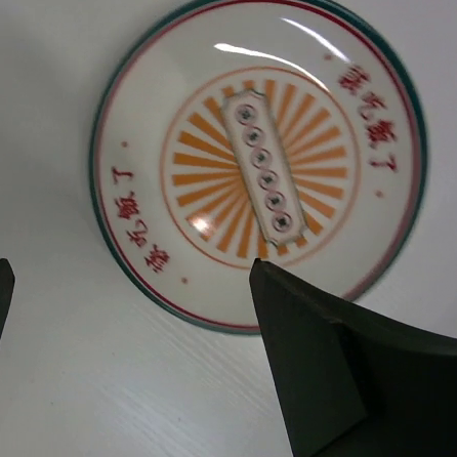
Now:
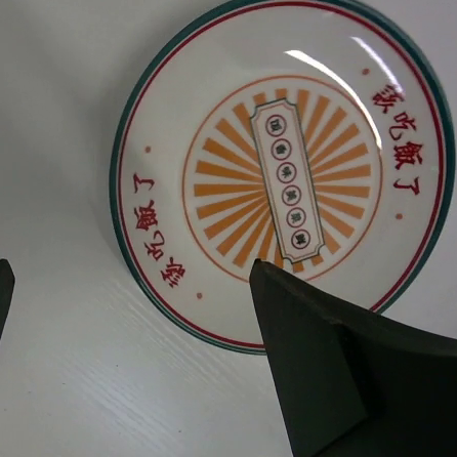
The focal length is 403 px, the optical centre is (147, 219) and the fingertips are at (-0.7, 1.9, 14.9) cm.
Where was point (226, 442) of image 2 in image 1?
[227, 429]
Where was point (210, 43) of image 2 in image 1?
[177, 41]
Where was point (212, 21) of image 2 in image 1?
[176, 20]
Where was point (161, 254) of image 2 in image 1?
[144, 241]
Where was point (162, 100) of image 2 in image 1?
[135, 98]
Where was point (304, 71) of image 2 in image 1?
[269, 62]
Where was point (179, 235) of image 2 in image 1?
[161, 223]
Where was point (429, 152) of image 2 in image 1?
[401, 128]
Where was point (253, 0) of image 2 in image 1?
out of view
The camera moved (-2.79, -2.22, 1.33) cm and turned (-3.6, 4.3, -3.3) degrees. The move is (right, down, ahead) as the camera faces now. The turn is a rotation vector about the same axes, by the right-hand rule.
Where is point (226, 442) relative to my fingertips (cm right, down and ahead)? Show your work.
Match in image 1: (227, 429)
Lens distortion: small
With the camera's turn undone = (227, 429) rotated by (3.6, -4.3, 3.3) degrees = (183, 399)
Disparity in x = 183 - 226 = -43 px
Pixels from centre = 183 - 147 = 36 px
Depth = (focal length × move right - pixels from centre × move ahead) / disparity = (403 × (-2.79) - 36 × 1.33) / (-43) = (-1124.37 - 47.88) / (-43) = -1172.25 / (-43) = 27.3 cm
Right of the camera ≈ 5.5 cm
Down from the camera ≈ 15.3 cm
Offset = (right, down, depth) - fingertips = (5.5, 15.3, 27.3) - (-0.7, 1.9, 14.9) = (6.2, 13.4, 12.4) cm
Between the fingers? no
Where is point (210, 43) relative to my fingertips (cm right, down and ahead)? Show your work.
Match in image 1: (177, 41)
Lens distortion: small
With the camera's turn undone = (177, 41) rotated by (3.6, -4.3, 3.3) degrees = (158, 12)
Disparity in x = 158 - 210 = -52 px
Pixels from centre = 158 - 147 = 11 px
Depth = (focal length × move right - pixels from centre × move ahead) / disparity = (403 × (-2.79) - 11 × 1.33) / (-52) = (-1124.37 - 14.63) / (-52) = -1139 / (-52) = 21.9 cm
Right of the camera = (x - centre x) × depth / focal length = (210 - 147) × 21.9 / 403 = 3.4 cm
Down from the camera = (y - centre y) × depth / focal length = (43 - 219) × 21.9 / 403 = -9.6 cm
Offset = (right, down, depth) - fingertips = (3.4, -9.6, 21.9) - (-0.7, 1.9, 14.9) = (4.1, -11.5, 7.0) cm
Between the fingers? no
